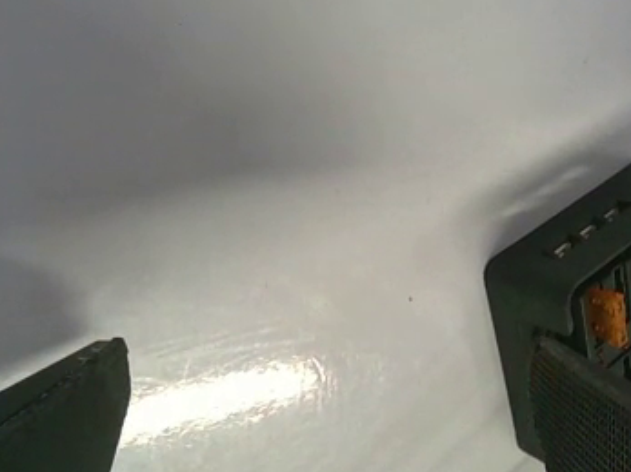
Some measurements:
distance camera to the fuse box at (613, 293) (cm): 22
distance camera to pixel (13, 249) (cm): 15
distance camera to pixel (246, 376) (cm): 19
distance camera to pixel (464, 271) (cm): 22
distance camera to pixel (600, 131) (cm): 25
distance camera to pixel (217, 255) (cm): 17
